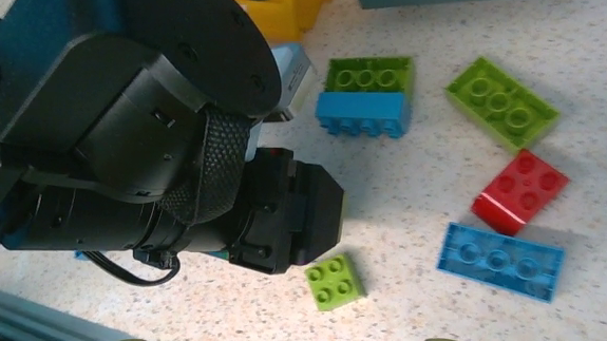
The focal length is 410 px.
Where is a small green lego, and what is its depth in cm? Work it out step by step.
Location: (335, 282)
Opposite edges: (311, 291), (356, 272)
Apparent span = √((356 − 311)² + (291 − 272)²) = 49 px
True span ≈ 3.5 cm
Depth = focal length × true span / apparent span = 410 × 3.5 / 49 = 29.3 cm
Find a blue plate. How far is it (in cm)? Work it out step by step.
Location: (499, 260)
Opposite edges: (494, 285), (506, 237)
Apparent span = √((506 − 494)² + (285 − 237)²) = 49 px
True span ≈ 3.0 cm
Depth = focal length × true span / apparent span = 410 × 3.0 / 49 = 25.1 cm
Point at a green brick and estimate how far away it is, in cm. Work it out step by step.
Location: (499, 105)
Opposite edges: (462, 73), (541, 136)
Apparent span = √((541 − 462)² + (136 − 73)²) = 101 px
True span ≈ 6.5 cm
Depth = focal length × true span / apparent span = 410 × 6.5 / 101 = 26.4 cm
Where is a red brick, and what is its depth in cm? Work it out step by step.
Location: (519, 191)
Opposite edges: (489, 225), (547, 164)
Apparent span = √((547 − 489)² + (225 − 164)²) = 84 px
True span ≈ 4.9 cm
Depth = focal length × true span / apparent span = 410 × 4.9 / 84 = 23.9 cm
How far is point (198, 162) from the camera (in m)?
0.128
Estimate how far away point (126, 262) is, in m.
0.409
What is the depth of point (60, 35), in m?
0.092
